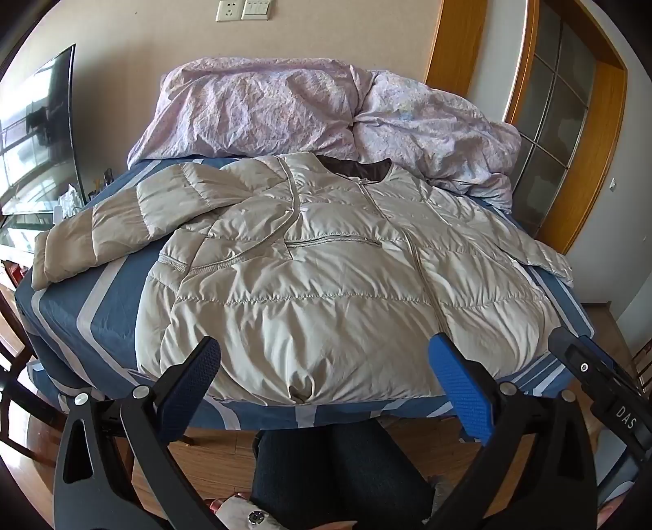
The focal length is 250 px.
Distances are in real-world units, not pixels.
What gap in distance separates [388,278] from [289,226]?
14.3cm

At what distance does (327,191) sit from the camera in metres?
0.460

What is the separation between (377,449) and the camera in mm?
345

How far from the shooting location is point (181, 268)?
9.35 inches

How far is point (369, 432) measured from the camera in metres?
0.387

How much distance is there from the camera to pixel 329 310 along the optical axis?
0.213 m

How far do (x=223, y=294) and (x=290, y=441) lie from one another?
324 mm

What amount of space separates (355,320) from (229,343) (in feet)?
0.346

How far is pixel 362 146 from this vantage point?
61.6cm

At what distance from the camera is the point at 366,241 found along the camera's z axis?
1.015 feet

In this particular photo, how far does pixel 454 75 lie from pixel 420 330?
83.8 cm

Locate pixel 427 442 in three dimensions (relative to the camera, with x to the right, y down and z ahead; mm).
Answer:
(417, 724, 782)

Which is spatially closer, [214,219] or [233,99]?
[214,219]

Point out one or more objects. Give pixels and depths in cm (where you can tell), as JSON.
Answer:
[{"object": "crumpled lilac quilt", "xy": [285, 109], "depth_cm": 52.7}, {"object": "dark flat screen", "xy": [36, 135]}, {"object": "pale beige quilted puffer jacket", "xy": [326, 285], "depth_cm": 23.5}]

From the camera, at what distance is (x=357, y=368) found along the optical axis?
0.583 feet

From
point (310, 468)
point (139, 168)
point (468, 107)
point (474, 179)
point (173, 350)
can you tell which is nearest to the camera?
point (173, 350)

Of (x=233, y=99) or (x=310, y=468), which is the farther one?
(x=233, y=99)

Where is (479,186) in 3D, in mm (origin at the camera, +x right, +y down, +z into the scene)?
(499, -257, 682)
